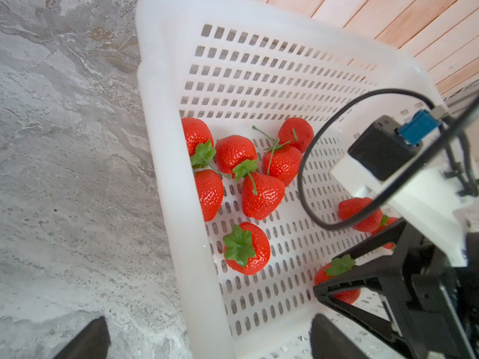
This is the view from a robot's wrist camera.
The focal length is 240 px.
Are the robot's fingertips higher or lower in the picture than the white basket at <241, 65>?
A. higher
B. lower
B. lower
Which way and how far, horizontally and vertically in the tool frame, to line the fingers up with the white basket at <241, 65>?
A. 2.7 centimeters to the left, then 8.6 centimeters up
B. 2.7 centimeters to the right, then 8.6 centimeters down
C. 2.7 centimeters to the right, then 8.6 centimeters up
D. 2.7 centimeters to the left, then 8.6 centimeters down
C. 2.7 centimeters to the right, then 8.6 centimeters up
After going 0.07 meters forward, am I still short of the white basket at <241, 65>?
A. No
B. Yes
B. Yes
